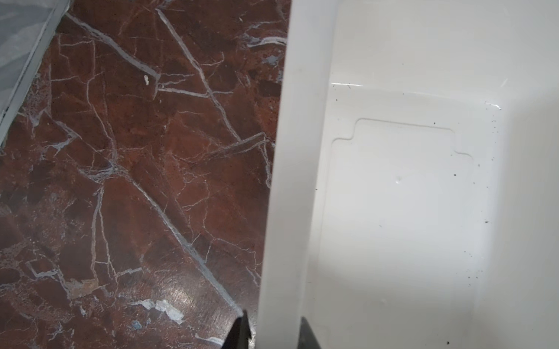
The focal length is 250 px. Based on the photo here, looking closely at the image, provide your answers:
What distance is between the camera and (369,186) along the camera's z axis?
0.787ft

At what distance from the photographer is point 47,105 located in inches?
9.56

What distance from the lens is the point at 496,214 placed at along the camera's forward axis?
0.230 m

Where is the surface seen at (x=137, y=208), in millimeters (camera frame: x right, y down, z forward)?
(-142, 32, 243)

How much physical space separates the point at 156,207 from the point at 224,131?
3.88 inches

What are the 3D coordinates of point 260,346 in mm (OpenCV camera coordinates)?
(-6, 47, 70)

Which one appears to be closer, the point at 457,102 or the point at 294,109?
the point at 294,109

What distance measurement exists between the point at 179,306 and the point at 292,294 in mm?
222

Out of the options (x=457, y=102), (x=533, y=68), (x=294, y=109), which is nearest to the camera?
(x=294, y=109)

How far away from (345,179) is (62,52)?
11.76 inches

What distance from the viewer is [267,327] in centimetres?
7.1

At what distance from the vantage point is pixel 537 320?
0.614 feet

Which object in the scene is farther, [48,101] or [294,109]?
[48,101]

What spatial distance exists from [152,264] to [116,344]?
8.8 cm

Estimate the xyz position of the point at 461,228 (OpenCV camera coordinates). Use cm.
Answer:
(16.8, 4.8, 23.7)

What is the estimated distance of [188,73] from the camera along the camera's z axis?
24.5 centimetres

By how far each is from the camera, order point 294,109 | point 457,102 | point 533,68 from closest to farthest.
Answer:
point 294,109, point 533,68, point 457,102

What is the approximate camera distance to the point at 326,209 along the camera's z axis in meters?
0.238

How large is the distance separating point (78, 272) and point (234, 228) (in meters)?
0.166

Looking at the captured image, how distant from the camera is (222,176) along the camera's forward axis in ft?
0.804

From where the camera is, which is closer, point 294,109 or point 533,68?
point 294,109

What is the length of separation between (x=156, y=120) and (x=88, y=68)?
8.2 cm

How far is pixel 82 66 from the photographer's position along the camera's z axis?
244mm
